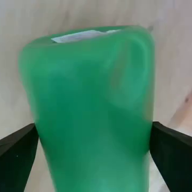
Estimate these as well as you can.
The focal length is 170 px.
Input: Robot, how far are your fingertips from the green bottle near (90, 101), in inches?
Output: about 1.1 inches
